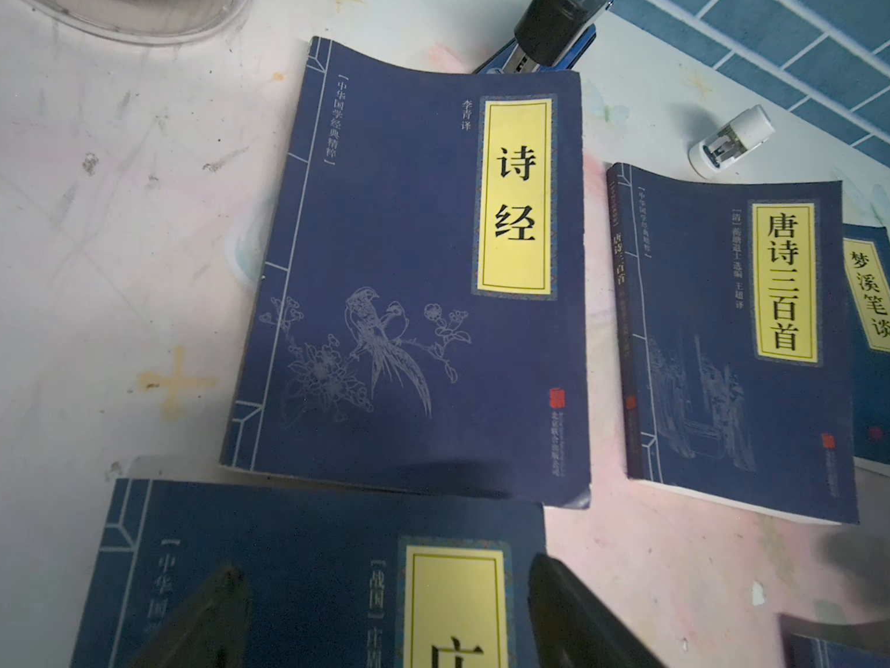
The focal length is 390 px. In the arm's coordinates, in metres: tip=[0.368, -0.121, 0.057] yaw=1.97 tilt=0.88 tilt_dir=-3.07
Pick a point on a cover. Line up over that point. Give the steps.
Cover: pixel (414, 376)
Where the gripper would land: (357, 551)
Error right in the picture ≈ 0.022 m
Error up in the picture ≈ 0.055 m
Picture right, in the arm's axes = (cos(yaw), sin(yaw)) = (cos(1.97), sin(1.97)) = (-0.389, 0.921)
Picture up, in the arm's axes = (-sin(yaw), cos(yaw)) = (-0.921, -0.389)
Move = error right * picture right + error up * picture up = 0.022 * (-0.389, 0.921) + 0.055 * (-0.921, -0.389) = (-0.059, -0.001) m
Goal = tip + move = (0.368, -0.121) + (-0.059, -0.001) = (0.309, -0.122) m
Distance to move = sqrt((-0.059)^2 + (-0.001)^2) = 0.059 m
Lined up before the move (within 0.02 m)? 0.059 >= 0.02, so no
